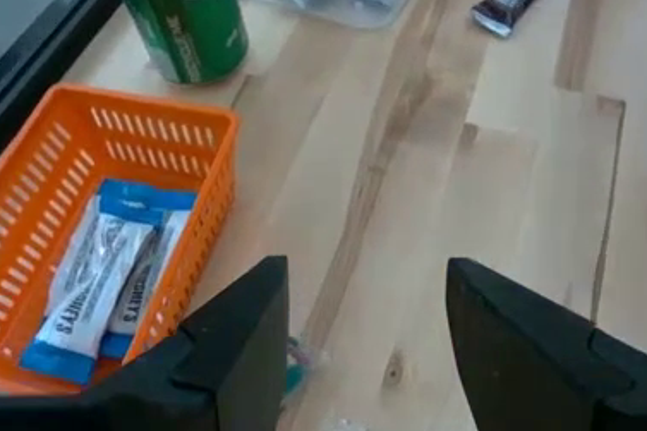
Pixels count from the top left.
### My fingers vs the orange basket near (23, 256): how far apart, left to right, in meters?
Left by 0.166m.

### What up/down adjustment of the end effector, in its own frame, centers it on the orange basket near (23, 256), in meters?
Down by 0.080m.

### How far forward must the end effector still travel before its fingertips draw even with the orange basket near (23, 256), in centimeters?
16.3cm.

